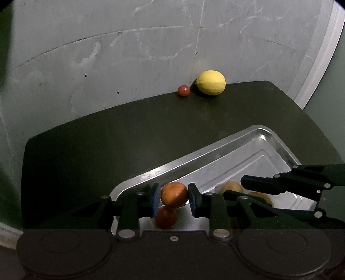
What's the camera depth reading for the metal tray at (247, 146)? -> Approx. 237 millimeters.
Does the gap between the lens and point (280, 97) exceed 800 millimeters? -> No.
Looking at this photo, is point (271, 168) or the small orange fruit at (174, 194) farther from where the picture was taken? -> Point (271, 168).
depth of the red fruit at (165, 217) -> Approx. 141 millimeters.
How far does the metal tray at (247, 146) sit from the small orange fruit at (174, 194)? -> Approx. 160 millimeters.
